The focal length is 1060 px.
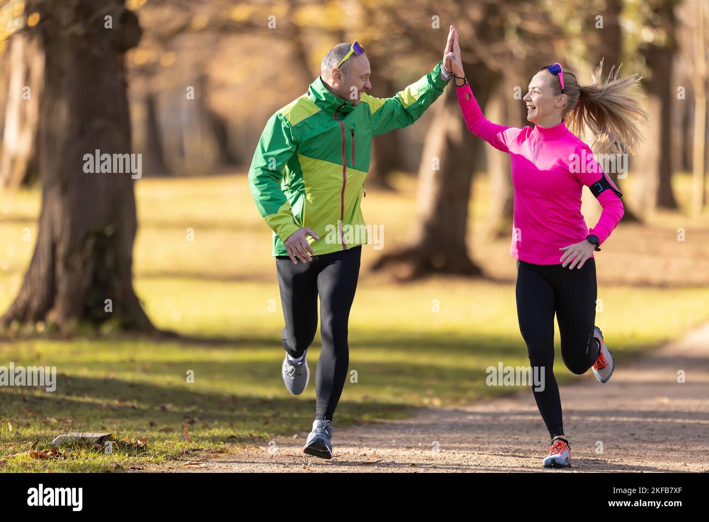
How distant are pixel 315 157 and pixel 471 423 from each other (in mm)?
3021

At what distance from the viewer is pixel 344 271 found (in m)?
6.15

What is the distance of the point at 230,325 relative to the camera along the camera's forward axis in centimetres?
1572

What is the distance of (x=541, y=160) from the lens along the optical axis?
608 cm

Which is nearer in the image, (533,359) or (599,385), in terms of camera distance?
(533,359)

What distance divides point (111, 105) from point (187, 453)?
697 centimetres

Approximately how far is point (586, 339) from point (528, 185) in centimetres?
97

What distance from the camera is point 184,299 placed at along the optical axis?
18.4 metres

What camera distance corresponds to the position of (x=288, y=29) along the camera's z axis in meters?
22.0

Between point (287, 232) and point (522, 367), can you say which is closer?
point (287, 232)

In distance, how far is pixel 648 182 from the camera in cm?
3070

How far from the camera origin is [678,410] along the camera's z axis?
8.60 metres

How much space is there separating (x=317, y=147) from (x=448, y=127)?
1415 cm

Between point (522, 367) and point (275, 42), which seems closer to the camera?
point (522, 367)

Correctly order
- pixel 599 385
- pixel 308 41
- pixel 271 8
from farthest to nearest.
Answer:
pixel 308 41
pixel 271 8
pixel 599 385

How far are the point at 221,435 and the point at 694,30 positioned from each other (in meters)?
26.0

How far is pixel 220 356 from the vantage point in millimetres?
12344

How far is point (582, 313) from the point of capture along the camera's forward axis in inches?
241

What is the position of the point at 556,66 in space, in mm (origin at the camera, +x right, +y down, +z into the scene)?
(1174, -1128, 6145)

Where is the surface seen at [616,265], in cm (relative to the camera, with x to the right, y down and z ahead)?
(525, 10, 2120)

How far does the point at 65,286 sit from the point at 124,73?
2.64m

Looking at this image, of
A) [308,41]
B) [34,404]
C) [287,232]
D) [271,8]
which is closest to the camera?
[287,232]

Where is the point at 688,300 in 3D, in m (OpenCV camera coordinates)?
(5.48, 0.65, 17.39)
